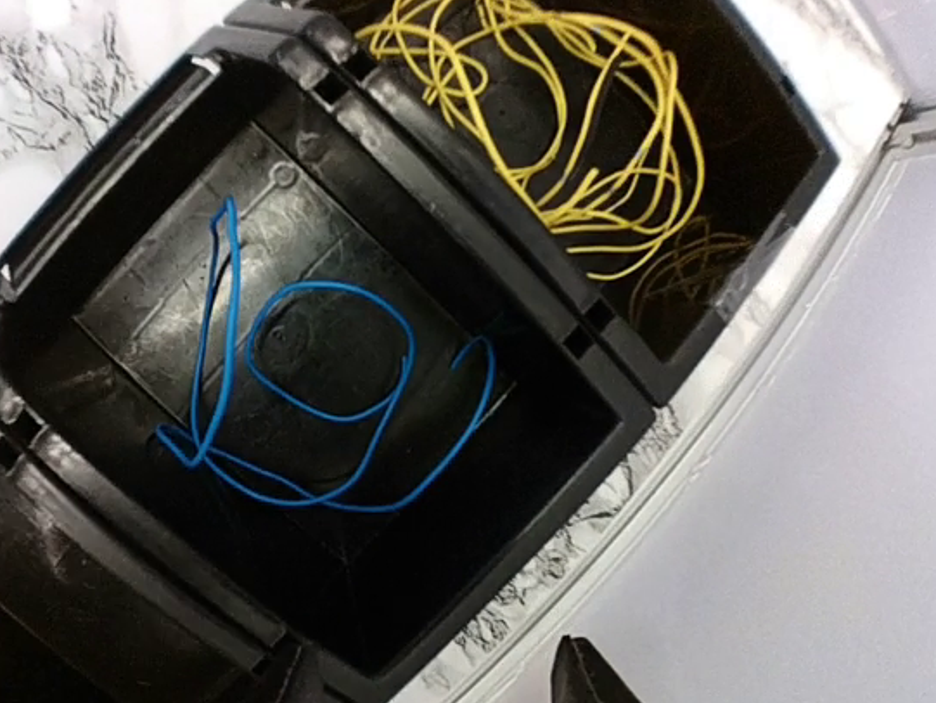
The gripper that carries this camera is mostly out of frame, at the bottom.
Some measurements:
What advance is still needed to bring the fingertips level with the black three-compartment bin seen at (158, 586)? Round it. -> Roughly 4 cm ahead of the tips.
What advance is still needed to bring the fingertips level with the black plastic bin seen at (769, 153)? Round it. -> Roughly 13 cm ahead of the tips.
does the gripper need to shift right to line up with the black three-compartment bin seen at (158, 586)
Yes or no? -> no
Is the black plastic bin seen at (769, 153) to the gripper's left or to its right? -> I'd say right.
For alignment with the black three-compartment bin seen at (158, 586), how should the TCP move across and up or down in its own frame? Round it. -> It's 7 cm left and 2 cm down.
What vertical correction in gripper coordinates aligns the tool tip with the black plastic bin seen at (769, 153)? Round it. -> You'd move 8 cm up.
